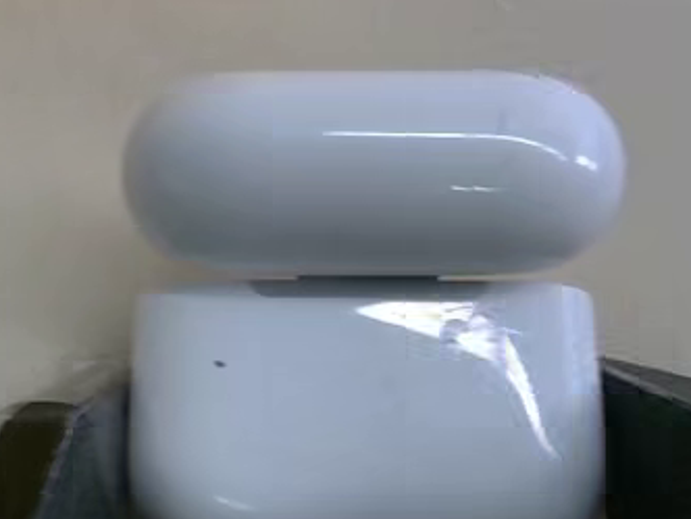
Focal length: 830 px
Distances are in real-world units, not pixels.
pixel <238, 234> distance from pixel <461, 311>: 1 inch
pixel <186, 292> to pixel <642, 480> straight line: 2 inches
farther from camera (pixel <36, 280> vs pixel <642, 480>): pixel <36, 280>
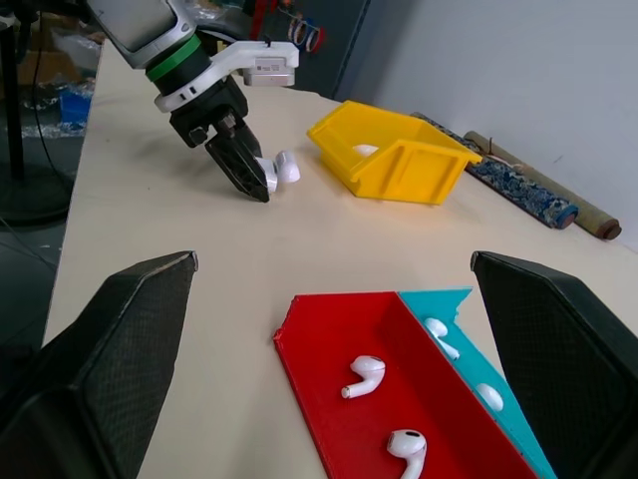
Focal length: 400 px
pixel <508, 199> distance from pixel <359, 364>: 22 inches
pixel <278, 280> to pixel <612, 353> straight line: 9 inches
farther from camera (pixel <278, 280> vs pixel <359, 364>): pixel <278, 280>
